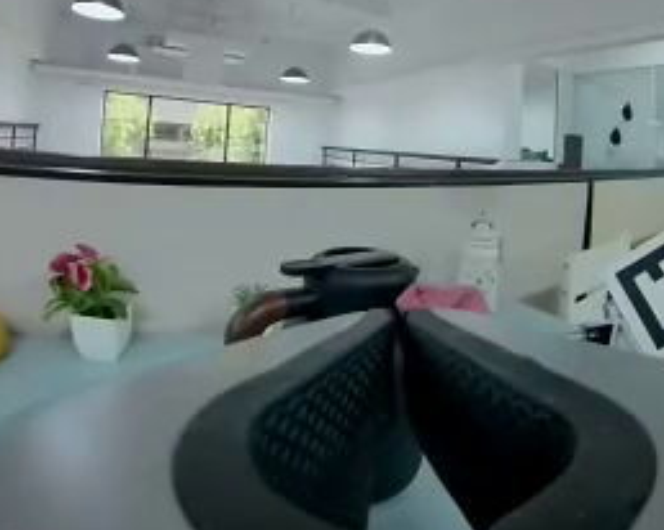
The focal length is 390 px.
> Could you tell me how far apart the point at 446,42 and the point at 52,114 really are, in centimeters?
About 579.4 centimeters, straight-line.
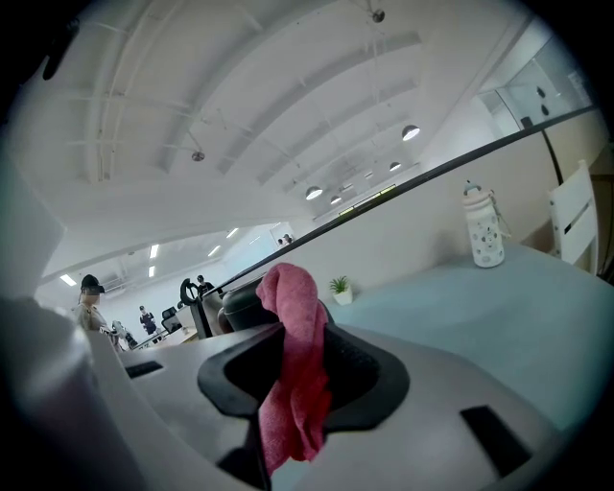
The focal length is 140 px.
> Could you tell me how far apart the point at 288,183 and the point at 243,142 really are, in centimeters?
About 250.3 centimeters, straight-line.
